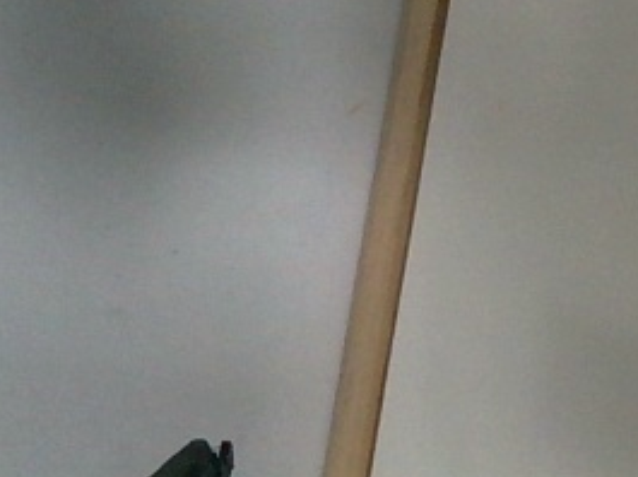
Measured from the camera, the handle @ (x=388, y=220) is 20.5 cm away.
The distance between the camera and the spot at (x=34, y=181) comes out to 18.4 cm.
Along the camera's viewing axis, the spot at (x=102, y=340) is 19.0 cm out.
